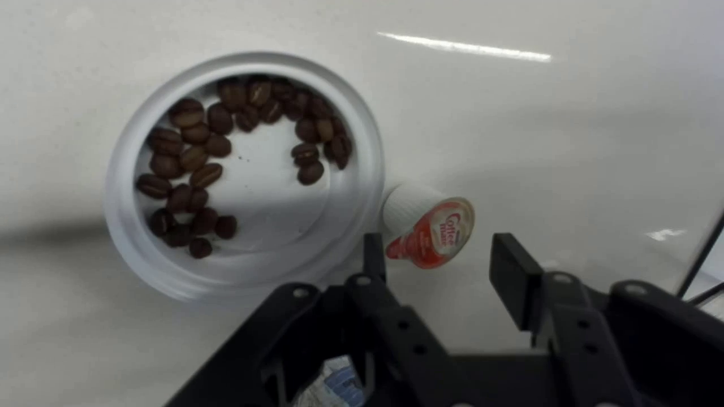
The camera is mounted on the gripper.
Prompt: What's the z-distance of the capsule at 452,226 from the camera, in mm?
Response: 177mm

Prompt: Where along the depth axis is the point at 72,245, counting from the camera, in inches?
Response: 5.2in

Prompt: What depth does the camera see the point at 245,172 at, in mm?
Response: 148mm

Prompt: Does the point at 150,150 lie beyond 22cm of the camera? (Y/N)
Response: N

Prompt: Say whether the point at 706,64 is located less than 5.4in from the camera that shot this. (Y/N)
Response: N

